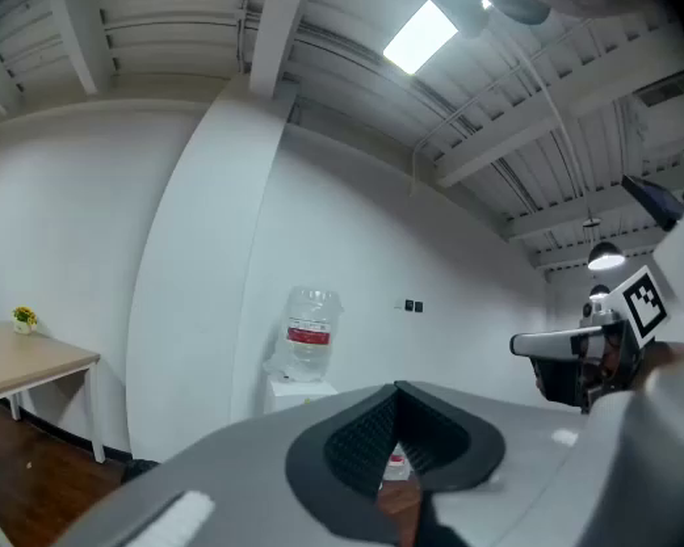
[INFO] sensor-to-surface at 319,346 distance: 0.8 meters
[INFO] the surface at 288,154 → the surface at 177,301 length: 1.3 meters
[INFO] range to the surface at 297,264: 1.3 meters
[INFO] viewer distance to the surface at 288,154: 1.4 meters
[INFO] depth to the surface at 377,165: 1.8 meters
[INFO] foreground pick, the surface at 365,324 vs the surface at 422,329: The surface at 365,324
